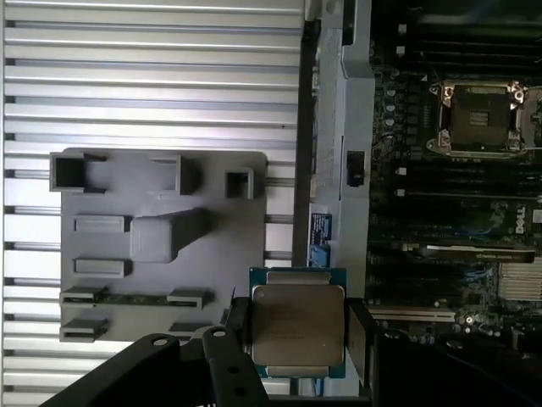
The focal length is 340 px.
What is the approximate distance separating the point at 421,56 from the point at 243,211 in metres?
0.24

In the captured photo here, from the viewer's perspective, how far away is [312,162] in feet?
1.11

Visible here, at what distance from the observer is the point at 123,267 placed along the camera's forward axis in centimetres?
34.7

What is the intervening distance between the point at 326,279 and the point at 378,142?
0.708 feet

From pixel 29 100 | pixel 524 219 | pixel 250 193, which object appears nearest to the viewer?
pixel 250 193

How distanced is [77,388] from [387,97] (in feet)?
1.10

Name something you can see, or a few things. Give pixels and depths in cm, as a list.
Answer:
- cpu (298, 322): 15.5 cm

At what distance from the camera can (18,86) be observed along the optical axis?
14.12 inches

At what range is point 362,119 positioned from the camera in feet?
0.60

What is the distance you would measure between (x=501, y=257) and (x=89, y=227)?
386mm

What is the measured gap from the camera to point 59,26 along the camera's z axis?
0.35m

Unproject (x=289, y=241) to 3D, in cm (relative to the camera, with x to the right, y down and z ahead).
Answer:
(1.9, 3.6, 36.2)

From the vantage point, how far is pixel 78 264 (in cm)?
35.0

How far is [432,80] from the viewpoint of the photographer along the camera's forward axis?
330 millimetres

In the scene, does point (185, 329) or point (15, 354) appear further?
point (15, 354)

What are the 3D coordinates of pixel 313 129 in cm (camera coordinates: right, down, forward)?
(4.1, -7.7, 33.0)

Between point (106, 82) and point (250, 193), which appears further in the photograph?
point (106, 82)

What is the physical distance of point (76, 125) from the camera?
360mm
